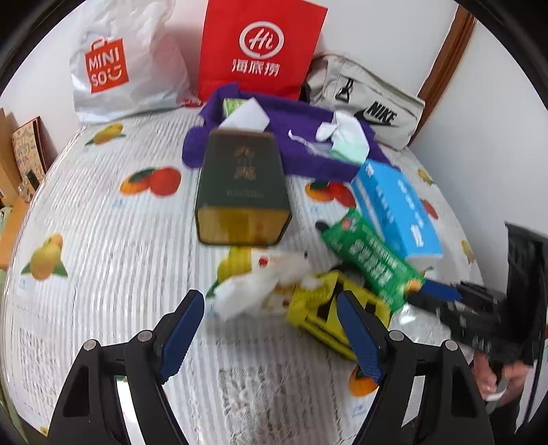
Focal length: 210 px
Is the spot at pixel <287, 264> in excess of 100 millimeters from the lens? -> yes
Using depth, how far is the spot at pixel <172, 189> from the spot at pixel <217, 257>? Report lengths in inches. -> about 4.1 inches
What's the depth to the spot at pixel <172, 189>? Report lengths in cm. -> about 22.6 centimeters
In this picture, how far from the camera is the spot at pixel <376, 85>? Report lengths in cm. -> about 35.1 centimeters
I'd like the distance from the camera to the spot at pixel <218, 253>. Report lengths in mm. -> about 200 millimeters
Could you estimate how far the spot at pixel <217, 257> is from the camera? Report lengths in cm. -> about 19.8 centimeters
